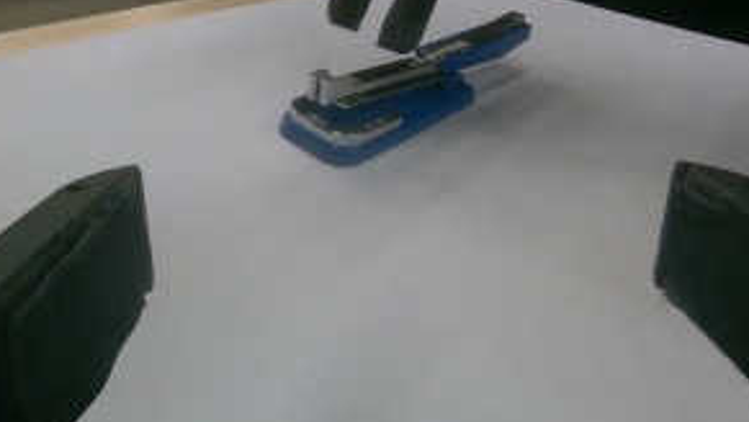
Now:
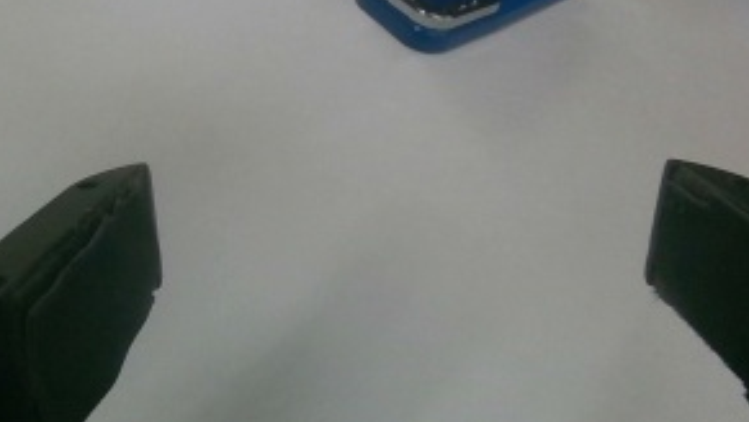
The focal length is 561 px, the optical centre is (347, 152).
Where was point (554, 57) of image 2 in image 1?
[457, 156]
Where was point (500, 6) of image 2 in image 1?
[403, 120]
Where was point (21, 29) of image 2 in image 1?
out of view
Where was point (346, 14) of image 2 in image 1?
[270, 144]
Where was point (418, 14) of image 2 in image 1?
[332, 135]
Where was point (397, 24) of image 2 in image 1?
[316, 146]
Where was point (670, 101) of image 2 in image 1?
[561, 177]
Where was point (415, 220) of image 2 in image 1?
[341, 302]
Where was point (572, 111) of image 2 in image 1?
[476, 196]
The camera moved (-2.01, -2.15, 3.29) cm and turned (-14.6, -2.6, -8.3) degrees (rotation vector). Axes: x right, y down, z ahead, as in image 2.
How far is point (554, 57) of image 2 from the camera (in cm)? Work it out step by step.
Match in image 1: (457, 156)
Lens distortion: small
Without the rotation = (457, 156) rotated by (14.6, 2.6, 8.3) degrees = (496, 29)
Parallax in x = 496 − 554 = -58 px
Pixels from centre = 496 − 347 = 149 px
Depth = (focal length × move right − pixels from centre × move ahead) / parallax = (561 × (-2.01) − 149 × 3.29) / (-58) = (-1127.61 − 490.21) / (-58) = -1617.82 / (-58) = 27.9 cm
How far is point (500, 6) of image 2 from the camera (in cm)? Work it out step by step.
Match in image 1: (403, 120)
Lens distortion: small
Without the rotation = (403, 120) rotated by (14.6, 2.6, 8.3) degrees = (447, -18)
Parallax in x = 447 − 500 = -53 px
Pixels from centre = 447 − 347 = 100 px
Depth = (focal length × move right − pixels from centre × move ahead) / parallax = (561 × (-2.01) − 100 × 3.29) / (-53) = (-1127.61 − 329) / (-53) = -1456.61 / (-53) = 27.5 cm
